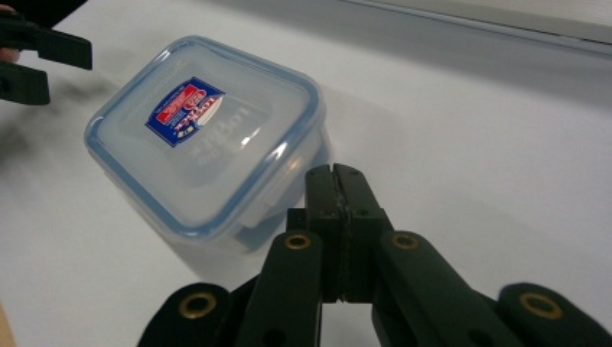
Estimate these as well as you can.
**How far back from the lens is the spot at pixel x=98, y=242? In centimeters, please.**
20.2 centimeters

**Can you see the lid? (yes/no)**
yes

